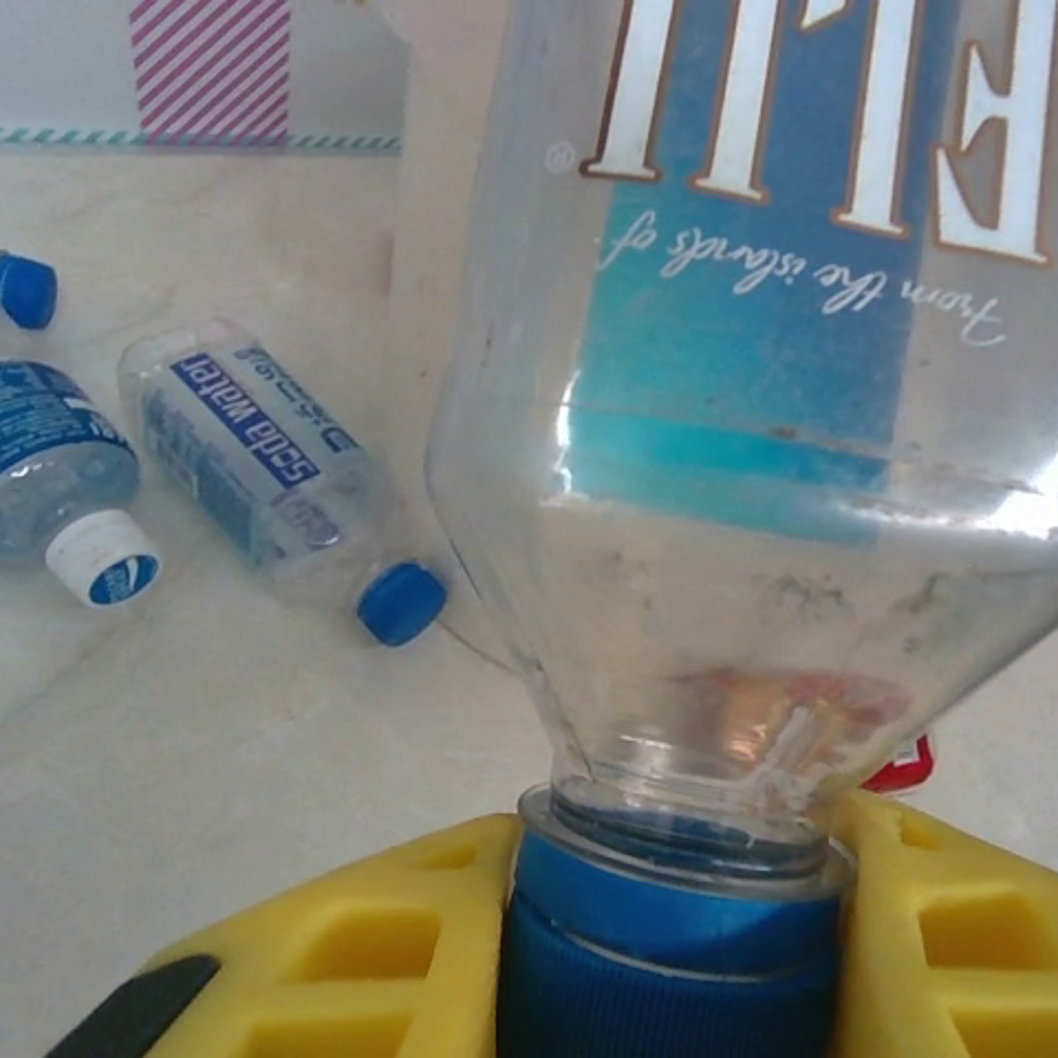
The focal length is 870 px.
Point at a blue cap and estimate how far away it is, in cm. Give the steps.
Pixel: (404, 600)
Opposite edges: (371, 634), (431, 575)
Size in the image = √((431 − 371)² + (634 − 575)²) = 84 px
Real size ≈ 3.2 cm
Distance = focal length × real size ÷ size in the image = 870 × 3.2 ÷ 84 = 33.1 cm
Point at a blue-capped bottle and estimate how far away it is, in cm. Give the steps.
Pixel: (303, 501)
Opposite edges: (144, 340), (423, 628)
Size in the image = √((423 − 144)² + (628 − 340)²) = 401 px
Real size ≈ 16.4 cm
Distance = focal length × real size ÷ size in the image = 870 × 16.4 ÷ 401 = 35.6 cm
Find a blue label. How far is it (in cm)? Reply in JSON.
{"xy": [254, 428], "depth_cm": 34.0}
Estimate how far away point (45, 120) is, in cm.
50.0
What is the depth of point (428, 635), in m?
0.372
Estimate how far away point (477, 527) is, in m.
0.062
